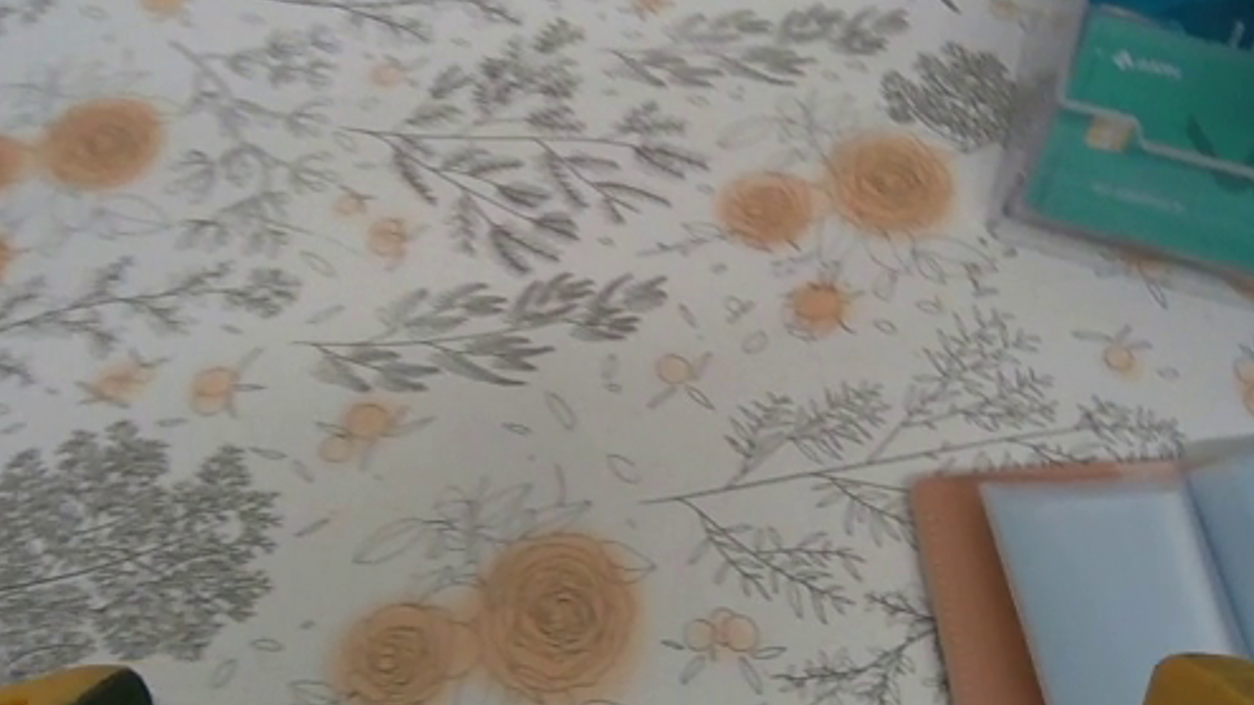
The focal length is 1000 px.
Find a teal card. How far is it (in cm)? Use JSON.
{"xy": [1209, 152], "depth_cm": 29.2}
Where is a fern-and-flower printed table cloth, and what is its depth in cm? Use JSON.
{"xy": [423, 289], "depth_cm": 30.6}
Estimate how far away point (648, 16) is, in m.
0.358
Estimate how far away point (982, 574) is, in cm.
26.5
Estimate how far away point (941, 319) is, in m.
0.302
